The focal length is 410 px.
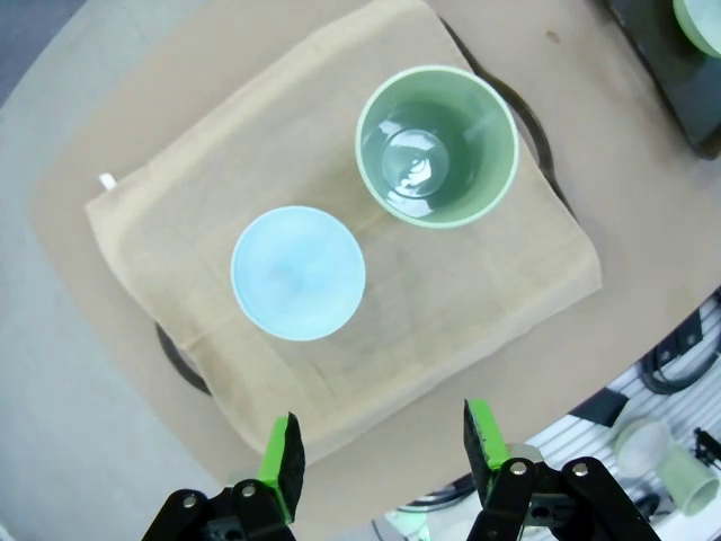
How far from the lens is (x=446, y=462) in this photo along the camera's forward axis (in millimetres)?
442

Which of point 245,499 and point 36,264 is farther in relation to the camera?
point 36,264

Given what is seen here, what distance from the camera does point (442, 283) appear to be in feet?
1.23

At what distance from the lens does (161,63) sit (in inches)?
12.87

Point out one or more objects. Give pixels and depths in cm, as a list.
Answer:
- blue bowl (299,272): 34.4 cm

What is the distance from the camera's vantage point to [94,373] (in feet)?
1.30

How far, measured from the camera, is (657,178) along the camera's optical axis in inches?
14.95

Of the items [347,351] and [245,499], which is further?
[347,351]

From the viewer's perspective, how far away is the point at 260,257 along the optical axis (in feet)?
1.11

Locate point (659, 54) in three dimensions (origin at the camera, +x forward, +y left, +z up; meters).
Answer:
(0.314, -0.342, 0.251)

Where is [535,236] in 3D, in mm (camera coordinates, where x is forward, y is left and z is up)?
(369, -176, 42)

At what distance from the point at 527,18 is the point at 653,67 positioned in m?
0.16

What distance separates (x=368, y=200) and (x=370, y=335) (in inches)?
4.93

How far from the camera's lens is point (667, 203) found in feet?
1.27

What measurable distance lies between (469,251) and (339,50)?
21.7cm

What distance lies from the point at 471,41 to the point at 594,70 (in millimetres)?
146

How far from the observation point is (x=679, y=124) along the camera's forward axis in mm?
361
